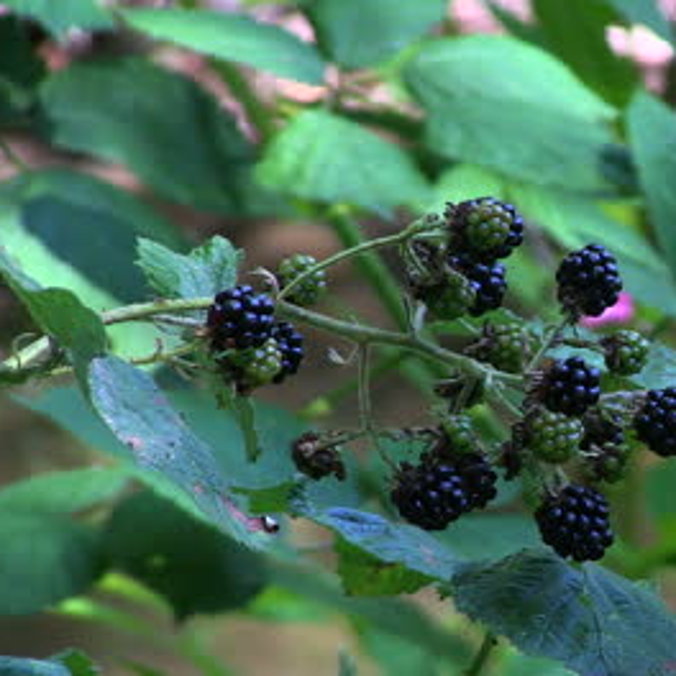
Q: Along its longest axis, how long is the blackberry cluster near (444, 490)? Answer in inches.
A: 1.0
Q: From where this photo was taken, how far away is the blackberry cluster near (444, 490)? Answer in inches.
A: 22.7
